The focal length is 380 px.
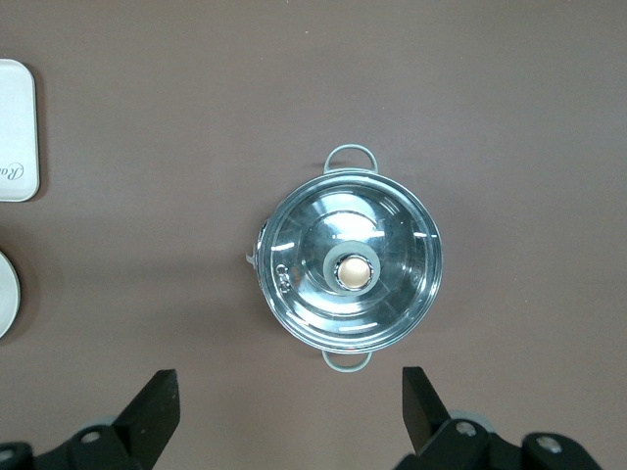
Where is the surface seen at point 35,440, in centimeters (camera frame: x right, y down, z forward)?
(-48.8, 35.5, 65.6)

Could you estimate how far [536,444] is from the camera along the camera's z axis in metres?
0.095

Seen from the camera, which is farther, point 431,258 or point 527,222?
point 527,222

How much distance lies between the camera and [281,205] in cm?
49.4

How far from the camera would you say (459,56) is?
0.595 m

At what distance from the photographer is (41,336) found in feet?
2.095

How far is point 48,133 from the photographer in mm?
606

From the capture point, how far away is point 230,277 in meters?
0.629

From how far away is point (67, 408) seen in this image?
0.651 metres

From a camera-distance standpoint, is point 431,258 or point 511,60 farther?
point 511,60

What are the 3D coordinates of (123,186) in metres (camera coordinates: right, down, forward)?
(-0.313, -0.082, 0.614)

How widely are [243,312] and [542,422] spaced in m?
0.552

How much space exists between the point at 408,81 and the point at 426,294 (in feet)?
1.103

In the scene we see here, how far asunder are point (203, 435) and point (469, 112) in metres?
0.704

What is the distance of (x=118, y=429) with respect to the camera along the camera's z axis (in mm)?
113

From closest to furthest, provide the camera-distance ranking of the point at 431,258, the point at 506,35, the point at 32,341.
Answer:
the point at 431,258 → the point at 506,35 → the point at 32,341

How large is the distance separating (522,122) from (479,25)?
16.7cm

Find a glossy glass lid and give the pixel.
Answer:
[351,265]
